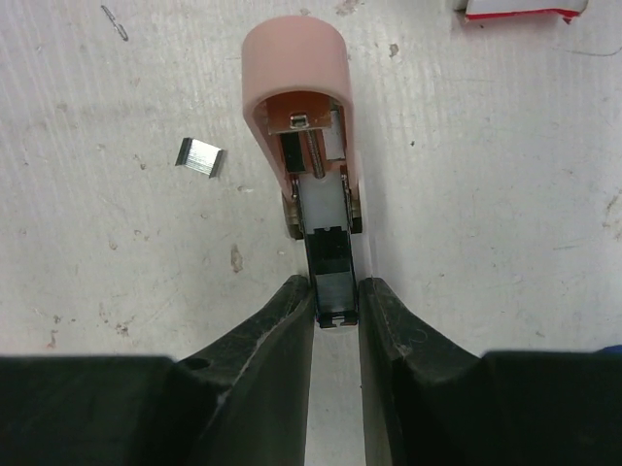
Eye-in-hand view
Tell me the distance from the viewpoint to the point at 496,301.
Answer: It's roughly 15.7 cm from the lens.
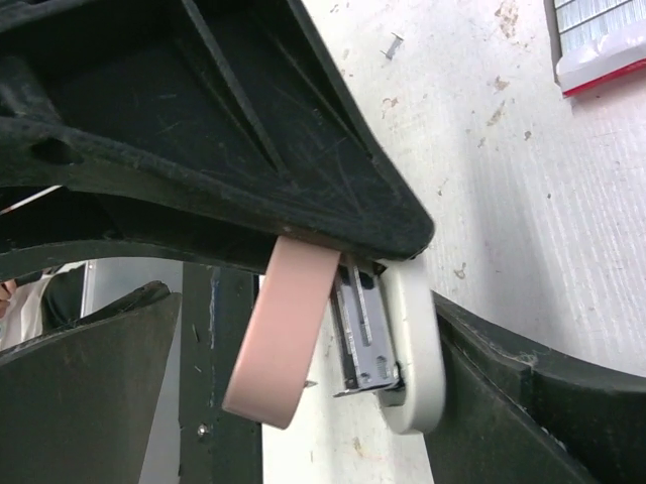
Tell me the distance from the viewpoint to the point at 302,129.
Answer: It's roughly 10.1 cm from the lens.
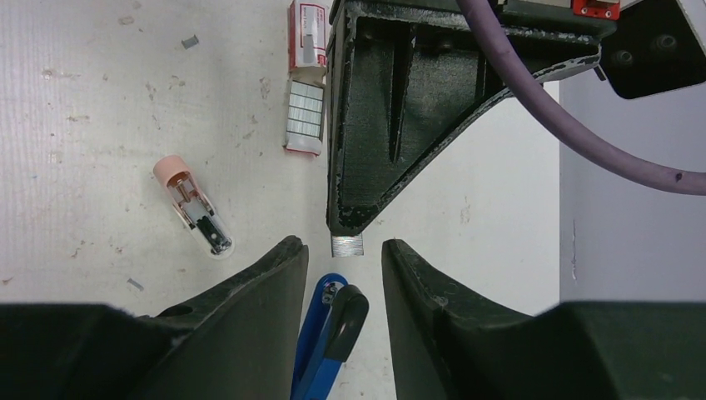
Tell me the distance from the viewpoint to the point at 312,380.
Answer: It's roughly 32.3 cm from the lens.
